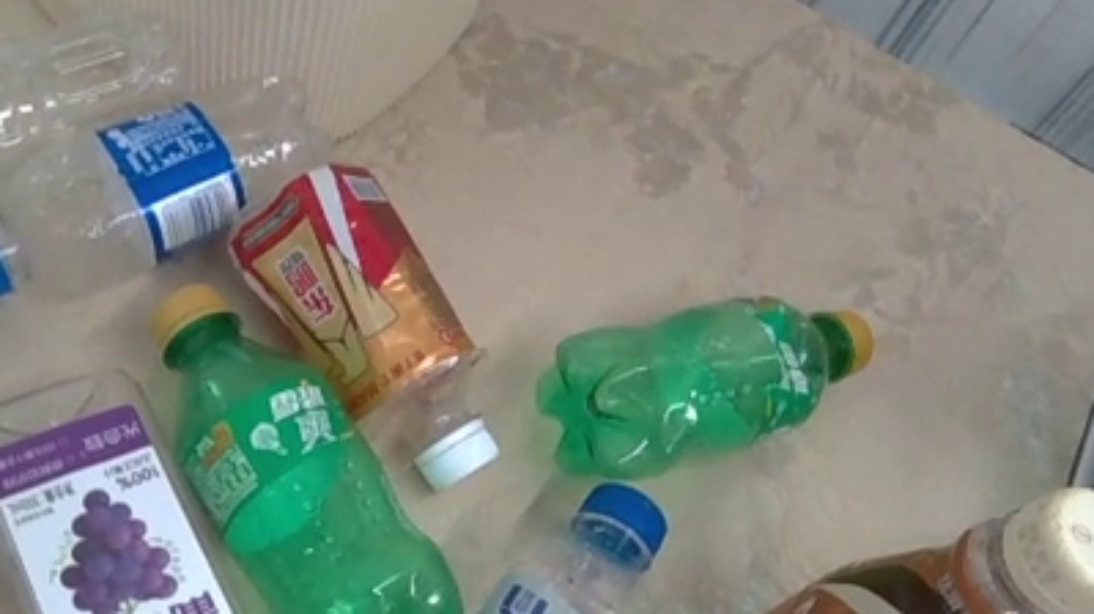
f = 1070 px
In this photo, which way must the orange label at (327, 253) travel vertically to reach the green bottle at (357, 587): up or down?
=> down
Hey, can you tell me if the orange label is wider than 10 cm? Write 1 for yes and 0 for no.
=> 0
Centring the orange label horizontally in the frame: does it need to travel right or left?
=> right
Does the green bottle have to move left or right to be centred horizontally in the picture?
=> right
